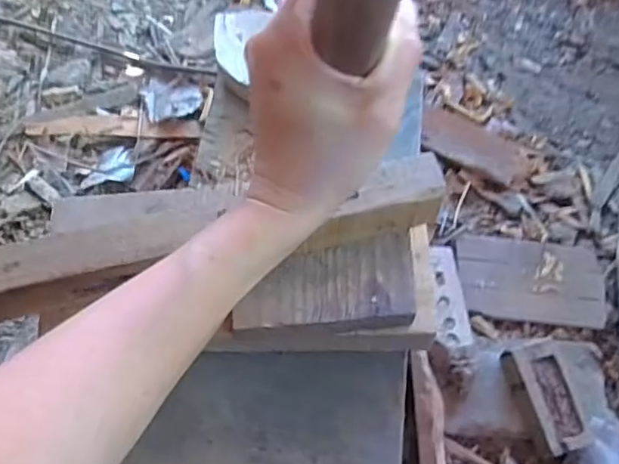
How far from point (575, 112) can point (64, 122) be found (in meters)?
0.671

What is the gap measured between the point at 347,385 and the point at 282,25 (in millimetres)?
342

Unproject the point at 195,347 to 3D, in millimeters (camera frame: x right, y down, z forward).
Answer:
(-51, 52, 258)

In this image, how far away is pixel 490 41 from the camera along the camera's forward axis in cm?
82.5

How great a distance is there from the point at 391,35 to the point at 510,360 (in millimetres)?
445

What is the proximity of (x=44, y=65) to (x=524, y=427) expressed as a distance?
0.733 m

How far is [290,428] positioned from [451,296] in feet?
0.743

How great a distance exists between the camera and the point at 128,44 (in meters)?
0.786

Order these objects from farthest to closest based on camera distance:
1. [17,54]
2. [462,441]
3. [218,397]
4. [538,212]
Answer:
[17,54] → [538,212] → [462,441] → [218,397]

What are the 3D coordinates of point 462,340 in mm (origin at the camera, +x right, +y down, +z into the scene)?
(152, 107, 572)

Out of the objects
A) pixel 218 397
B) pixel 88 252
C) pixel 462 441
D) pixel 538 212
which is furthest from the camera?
pixel 538 212

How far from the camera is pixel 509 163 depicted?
72.1 centimetres

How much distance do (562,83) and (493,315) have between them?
0.375 metres

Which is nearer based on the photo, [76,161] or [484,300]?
[484,300]

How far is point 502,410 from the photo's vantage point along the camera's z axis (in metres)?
0.581

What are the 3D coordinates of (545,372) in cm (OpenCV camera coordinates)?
(23.2, 13.8, 56.9)

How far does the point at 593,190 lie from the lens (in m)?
0.710

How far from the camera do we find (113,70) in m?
0.764

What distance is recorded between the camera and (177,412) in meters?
0.497

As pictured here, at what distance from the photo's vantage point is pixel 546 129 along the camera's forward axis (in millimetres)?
763

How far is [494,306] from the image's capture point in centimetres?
63.0

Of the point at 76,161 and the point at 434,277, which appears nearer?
the point at 434,277

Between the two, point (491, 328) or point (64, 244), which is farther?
point (491, 328)
